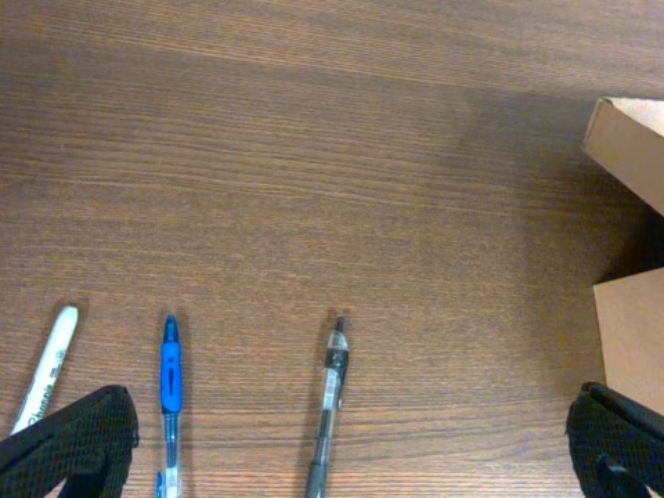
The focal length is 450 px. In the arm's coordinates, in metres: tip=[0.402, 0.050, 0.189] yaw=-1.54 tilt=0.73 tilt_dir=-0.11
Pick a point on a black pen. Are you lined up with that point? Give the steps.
Black pen: pixel (338, 346)
Going straight down, the gripper lands at: (318, 382)
Error right in the picture: about 0.013 m
Error up in the picture: about 0.023 m
Picture right, in the arm's axes = (cos(yaw), sin(yaw)) = (cos(-1.54), sin(-1.54)) = (0.031, -1.000)
Picture up, in the arm's axes = (-sin(yaw), cos(yaw)) = (1.000, 0.031)
Move = error right * picture right + error up * picture up = 0.013 * (0.031, -1.000) + 0.023 * (1.000, 0.031) = (0.023, -0.012) m
Goal = tip + move = (0.402, 0.050) + (0.023, -0.012) = (0.425, 0.038) m
Distance to move = sqrt(0.023^2 + (-0.012)^2) = 0.026 m
Lined up (within 0.02 m)? 0.026 >= 0.02, so no
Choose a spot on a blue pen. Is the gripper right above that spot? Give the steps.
Blue pen: pixel (169, 393)
Going straight down, the gripper lands at: (318, 382)
Error right in the picture: about -0.086 m
Error up in the picture: about -0.006 m
Picture right, in the arm's axes = (cos(yaw), sin(yaw)) = (cos(-1.54), sin(-1.54)) = (0.031, -1.000)
Picture up, in the arm's axes = (-sin(yaw), cos(yaw)) = (1.000, 0.031)
Move = error right * picture right + error up * picture up = -0.086 * (0.031, -1.000) + (-0.006) * (1.000, 0.031) = (-0.009, 0.086) m
Goal = tip + move = (0.402, 0.050) + (-0.009, 0.086) = (0.393, 0.136) m
Distance to move = sqrt((-0.009)^2 + 0.086^2) = 0.086 m
Lined up (within 0.02 m)? 0.086 >= 0.02, so no
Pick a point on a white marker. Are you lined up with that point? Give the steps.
White marker: pixel (36, 400)
Going straight down, the gripper lands at: (318, 382)
Error right in the picture: about -0.158 m
Error up in the picture: about -0.010 m
Picture right, in the arm's axes = (cos(yaw), sin(yaw)) = (cos(-1.54), sin(-1.54)) = (0.031, -1.000)
Picture up, in the arm's axes = (-sin(yaw), cos(yaw)) = (1.000, 0.031)
Move = error right * picture right + error up * picture up = -0.158 * (0.031, -1.000) + (-0.010) * (1.000, 0.031) = (-0.015, 0.158) m
Goal = tip + move = (0.402, 0.050) + (-0.015, 0.158) = (0.387, 0.208) m
Distance to move = sqrt((-0.015)^2 + 0.158^2) = 0.159 m
Lined up (within 0.02 m)? 0.159 >= 0.02, so no
